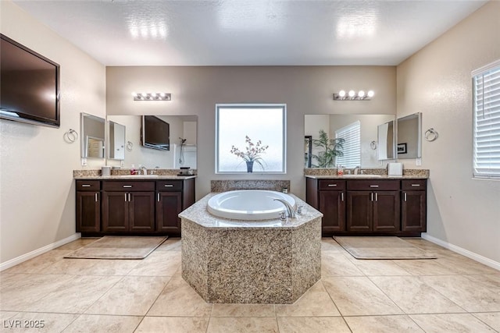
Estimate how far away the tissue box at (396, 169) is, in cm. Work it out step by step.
Edges: (387, 169), (403, 169)
Actual size ≈ 24.6 cm
Apparent size = 403 - 387 = 16 px
Focal length ≈ 220 px
Distance = focal length * actual size / apparent size = 220 * 24.6 / 16 = 338.2 cm
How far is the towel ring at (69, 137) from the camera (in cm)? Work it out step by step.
Edges: (70, 128), (70, 143)
Actual size ≈ 20.5 cm
Apparent size = 143 - 128 = 15 px
Distance = focal length * actual size / apparent size = 220 * 20.5 / 15 = 300.7 cm
